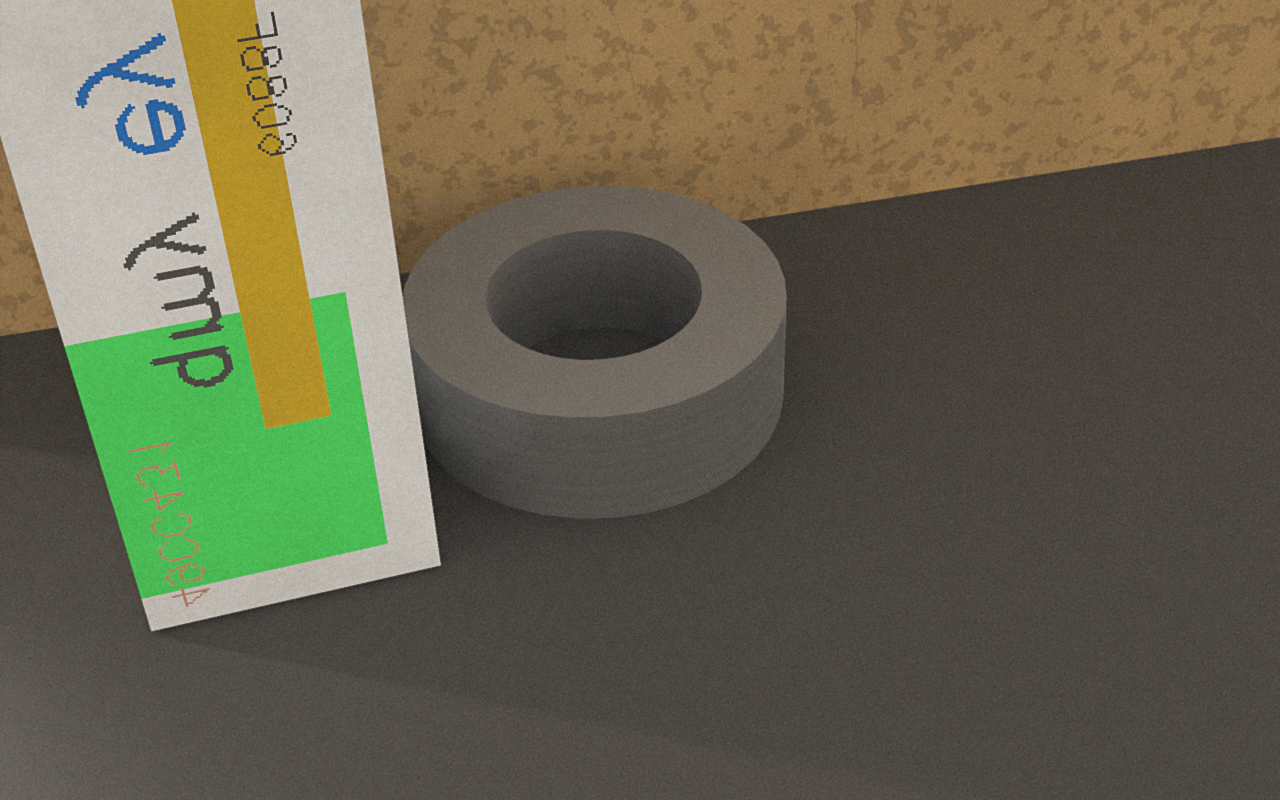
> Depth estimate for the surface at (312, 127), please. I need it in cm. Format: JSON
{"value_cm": 19.4}
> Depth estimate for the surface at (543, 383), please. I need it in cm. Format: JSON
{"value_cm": 24.2}
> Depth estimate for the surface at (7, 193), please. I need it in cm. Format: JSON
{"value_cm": 26.9}
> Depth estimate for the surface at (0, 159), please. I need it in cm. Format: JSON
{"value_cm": 26.6}
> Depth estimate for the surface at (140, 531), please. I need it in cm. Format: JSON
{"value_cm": 22.2}
